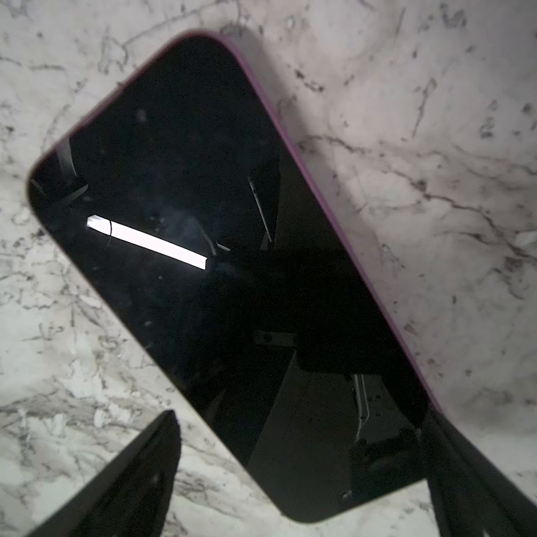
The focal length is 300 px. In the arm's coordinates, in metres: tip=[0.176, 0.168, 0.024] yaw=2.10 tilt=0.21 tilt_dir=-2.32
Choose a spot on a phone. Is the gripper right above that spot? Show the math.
Phone: pixel (176, 198)
Where the gripper would land: (301, 402)
Error right in the picture ≈ -0.036 m
Error up in the picture ≈ 0.066 m
Picture right, in the arm's axes = (cos(yaw), sin(yaw)) = (cos(2.10), sin(2.10)) = (-0.505, 0.863)
Picture up, in the arm's axes = (-sin(yaw), cos(yaw)) = (-0.863, -0.505)
Move = error right * picture right + error up * picture up = -0.036 * (-0.505, 0.863) + 0.066 * (-0.863, -0.505) = (-0.039, -0.064) m
Goal = tip + move = (0.176, 0.168) + (-0.039, -0.064) = (0.137, 0.104) m
Distance to move = sqrt((-0.039)^2 + (-0.064)^2) = 0.075 m
Lined up (within 0.02 m)? 0.075 >= 0.02, so no
